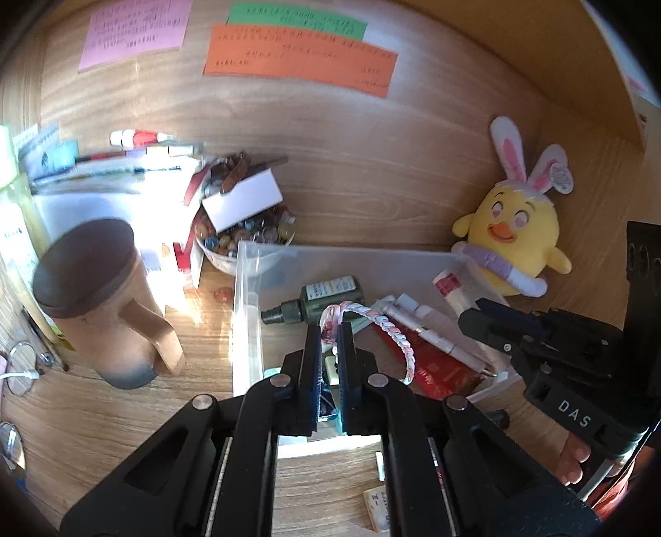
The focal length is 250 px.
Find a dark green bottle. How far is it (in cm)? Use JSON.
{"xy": [306, 308], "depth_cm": 21.3}
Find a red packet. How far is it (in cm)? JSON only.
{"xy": [439, 375], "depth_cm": 19.7}
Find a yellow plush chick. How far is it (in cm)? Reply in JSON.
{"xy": [512, 231], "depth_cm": 28.6}
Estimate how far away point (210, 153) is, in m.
0.245
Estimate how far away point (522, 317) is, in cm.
12.8
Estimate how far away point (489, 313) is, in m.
0.135
